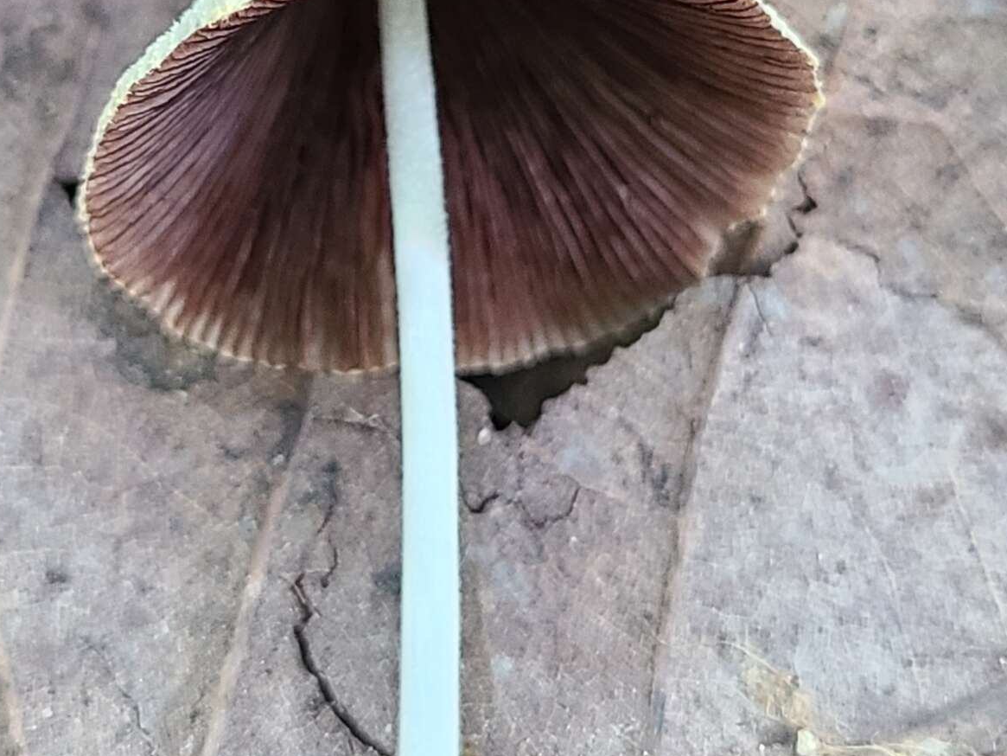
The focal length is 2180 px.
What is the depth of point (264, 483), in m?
0.069
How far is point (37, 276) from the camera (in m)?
0.070
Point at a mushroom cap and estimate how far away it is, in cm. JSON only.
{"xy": [525, 106], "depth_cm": 7.9}
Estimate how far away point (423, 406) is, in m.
0.068
